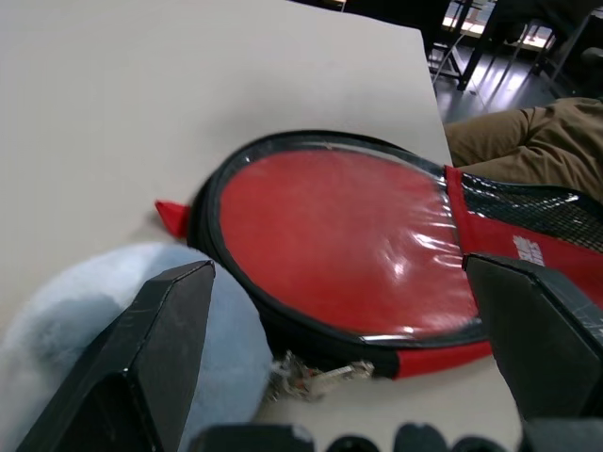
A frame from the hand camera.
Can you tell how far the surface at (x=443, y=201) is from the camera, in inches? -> 9.6
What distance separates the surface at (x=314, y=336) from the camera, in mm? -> 151
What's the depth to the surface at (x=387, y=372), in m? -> 0.152
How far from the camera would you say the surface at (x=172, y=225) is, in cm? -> 19.5
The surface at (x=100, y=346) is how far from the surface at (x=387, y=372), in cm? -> 12.0
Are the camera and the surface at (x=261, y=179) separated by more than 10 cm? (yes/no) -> Yes
